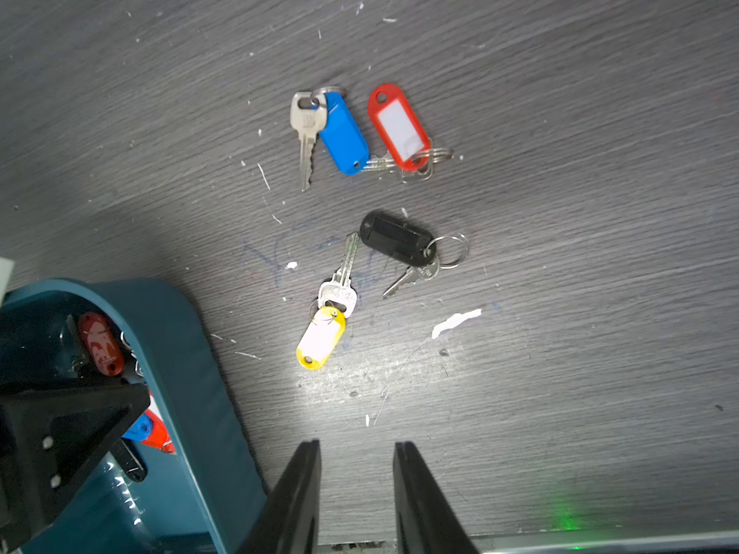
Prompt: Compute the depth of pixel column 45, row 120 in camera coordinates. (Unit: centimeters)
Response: Approximately 22.3 cm

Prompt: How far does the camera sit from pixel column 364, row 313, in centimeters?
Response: Approximately 20.8 cm

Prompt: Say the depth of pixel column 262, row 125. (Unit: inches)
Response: Approximately 7.7 in

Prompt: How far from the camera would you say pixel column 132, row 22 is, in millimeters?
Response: Approximately 198 mm

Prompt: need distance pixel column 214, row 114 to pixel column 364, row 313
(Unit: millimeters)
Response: Approximately 155 mm

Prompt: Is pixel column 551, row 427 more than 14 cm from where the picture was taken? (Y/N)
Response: Y

